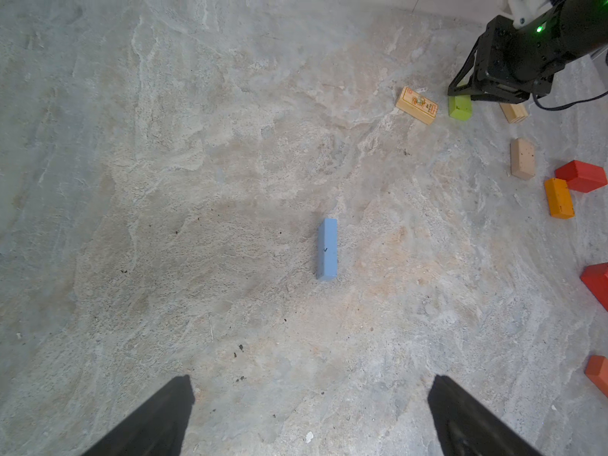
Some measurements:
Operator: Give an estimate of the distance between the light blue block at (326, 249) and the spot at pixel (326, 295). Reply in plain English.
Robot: The Euclidean distance from the light blue block at (326, 249) to the spot at pixel (326, 295) measures 0.051 m.
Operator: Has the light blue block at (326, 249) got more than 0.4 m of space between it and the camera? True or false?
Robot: False
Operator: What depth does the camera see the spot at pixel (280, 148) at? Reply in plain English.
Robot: Relative to the camera, the spot at pixel (280, 148) sits at a depth of 0.334 m.
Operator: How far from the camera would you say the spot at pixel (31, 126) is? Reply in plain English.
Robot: Relative to the camera, the spot at pixel (31, 126) sits at a depth of 0.284 m.
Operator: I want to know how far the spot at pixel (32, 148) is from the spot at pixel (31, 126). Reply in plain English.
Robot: The Euclidean distance from the spot at pixel (32, 148) to the spot at pixel (31, 126) measures 0.025 m.
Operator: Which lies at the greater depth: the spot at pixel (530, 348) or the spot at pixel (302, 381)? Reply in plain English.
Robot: When the spot at pixel (530, 348) and the spot at pixel (302, 381) are compared by camera distance, the farther is the spot at pixel (530, 348).
